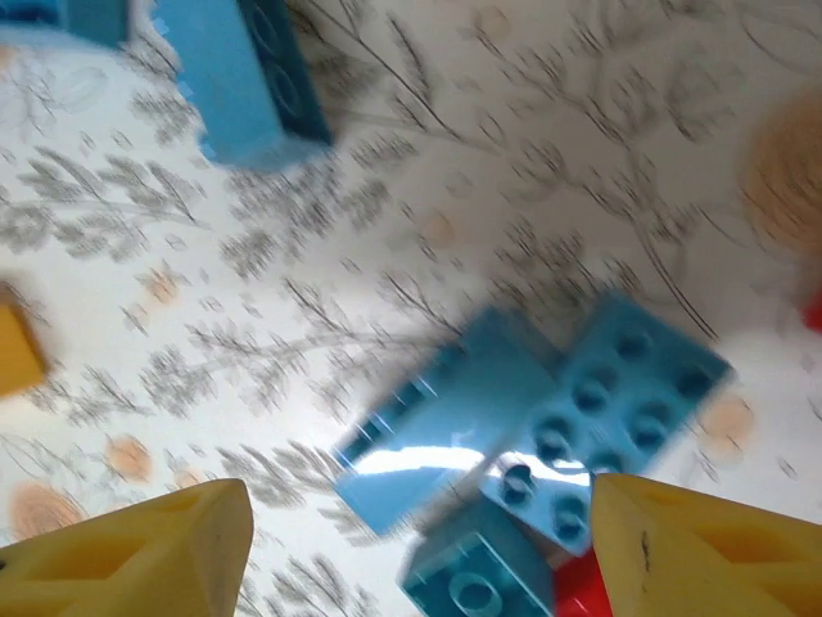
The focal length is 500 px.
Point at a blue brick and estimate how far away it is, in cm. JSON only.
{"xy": [475, 568], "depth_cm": 14.0}
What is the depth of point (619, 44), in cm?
12.3
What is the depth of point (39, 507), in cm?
20.4
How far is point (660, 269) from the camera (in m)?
0.131
